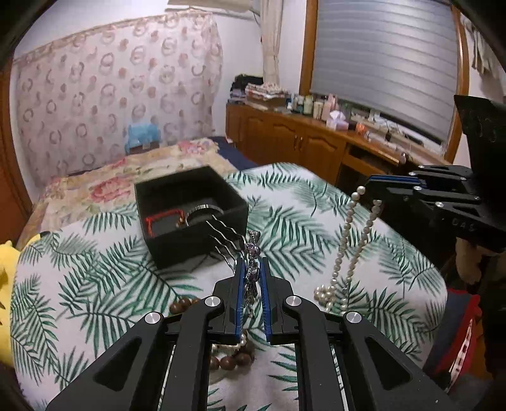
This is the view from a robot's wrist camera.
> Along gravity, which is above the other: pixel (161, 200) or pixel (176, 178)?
pixel (176, 178)
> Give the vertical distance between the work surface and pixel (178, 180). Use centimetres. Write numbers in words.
four centimetres
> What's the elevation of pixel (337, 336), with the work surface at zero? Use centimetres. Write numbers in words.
twelve centimetres
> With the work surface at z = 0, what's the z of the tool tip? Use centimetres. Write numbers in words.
nine centimetres
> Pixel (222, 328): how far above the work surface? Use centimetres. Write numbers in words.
twelve centimetres
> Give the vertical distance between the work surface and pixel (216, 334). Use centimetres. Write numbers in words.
eleven centimetres
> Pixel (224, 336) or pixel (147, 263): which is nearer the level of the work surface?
pixel (147, 263)
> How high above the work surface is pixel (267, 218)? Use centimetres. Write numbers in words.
zero centimetres
